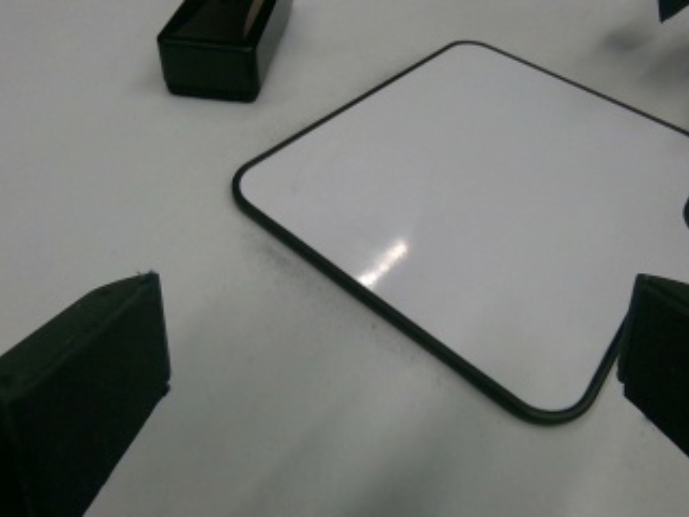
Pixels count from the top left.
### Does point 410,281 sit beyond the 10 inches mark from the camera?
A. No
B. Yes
A. No

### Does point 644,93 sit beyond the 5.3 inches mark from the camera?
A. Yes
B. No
A. Yes

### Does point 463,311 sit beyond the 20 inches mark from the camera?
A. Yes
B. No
B. No

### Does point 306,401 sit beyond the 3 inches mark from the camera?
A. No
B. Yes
B. Yes

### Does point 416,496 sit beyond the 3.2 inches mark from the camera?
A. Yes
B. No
A. Yes

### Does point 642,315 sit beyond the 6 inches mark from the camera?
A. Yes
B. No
B. No

